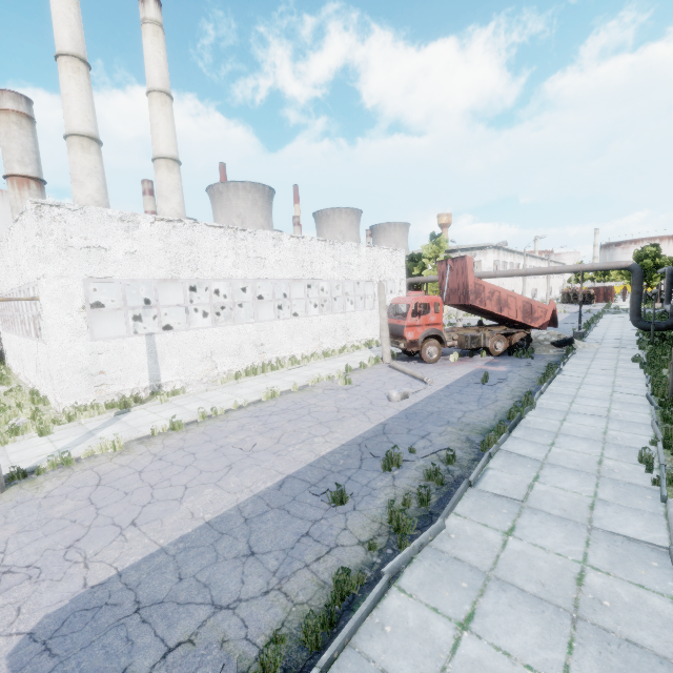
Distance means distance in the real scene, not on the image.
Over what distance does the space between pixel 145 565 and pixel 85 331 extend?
11.2 m

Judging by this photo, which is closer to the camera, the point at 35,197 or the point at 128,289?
the point at 128,289

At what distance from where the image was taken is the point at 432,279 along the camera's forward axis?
30859 millimetres

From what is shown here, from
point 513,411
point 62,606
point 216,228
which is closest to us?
point 62,606

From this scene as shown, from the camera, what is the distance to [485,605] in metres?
4.36

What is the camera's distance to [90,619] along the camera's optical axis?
4426 mm

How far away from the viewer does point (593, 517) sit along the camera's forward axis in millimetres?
5855

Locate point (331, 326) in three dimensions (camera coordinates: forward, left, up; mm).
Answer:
(24266, 341, 720)

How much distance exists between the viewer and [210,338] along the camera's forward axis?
17266 mm

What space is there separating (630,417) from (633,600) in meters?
7.65

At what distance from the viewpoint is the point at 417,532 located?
5.73 meters

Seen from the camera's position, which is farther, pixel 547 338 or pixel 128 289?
pixel 128 289

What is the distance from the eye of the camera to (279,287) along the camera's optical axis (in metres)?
43.6

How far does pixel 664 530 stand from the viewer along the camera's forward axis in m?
5.41

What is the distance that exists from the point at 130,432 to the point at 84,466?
2.16 meters

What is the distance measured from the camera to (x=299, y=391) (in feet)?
47.9

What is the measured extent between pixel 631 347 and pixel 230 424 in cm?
2341

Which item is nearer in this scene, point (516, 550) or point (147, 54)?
point (516, 550)

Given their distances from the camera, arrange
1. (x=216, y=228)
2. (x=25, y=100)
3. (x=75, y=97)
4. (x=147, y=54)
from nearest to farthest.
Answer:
(x=216, y=228)
(x=75, y=97)
(x=147, y=54)
(x=25, y=100)

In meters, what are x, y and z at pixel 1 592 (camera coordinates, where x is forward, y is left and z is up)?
(4.93, 4.91, -3.75)

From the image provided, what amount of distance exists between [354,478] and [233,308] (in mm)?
13154

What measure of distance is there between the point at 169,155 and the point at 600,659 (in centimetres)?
4162

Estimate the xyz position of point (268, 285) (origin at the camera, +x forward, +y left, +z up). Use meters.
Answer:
(42.28, 8.52, 6.41)
